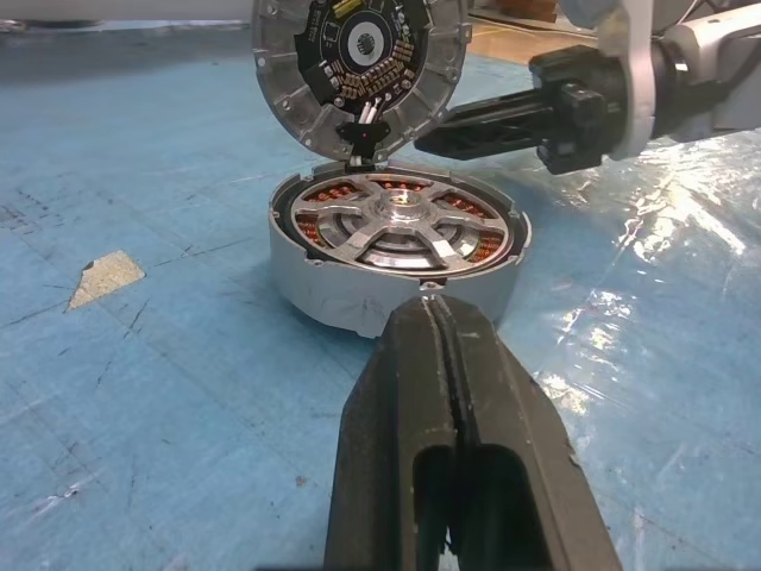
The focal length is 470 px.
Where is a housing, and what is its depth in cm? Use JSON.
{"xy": [312, 282], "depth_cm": 14.4}
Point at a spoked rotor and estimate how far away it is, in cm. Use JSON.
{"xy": [398, 225], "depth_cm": 15.9}
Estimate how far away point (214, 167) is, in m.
0.265
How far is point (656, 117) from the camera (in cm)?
22.3
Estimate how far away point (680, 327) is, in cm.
17.9
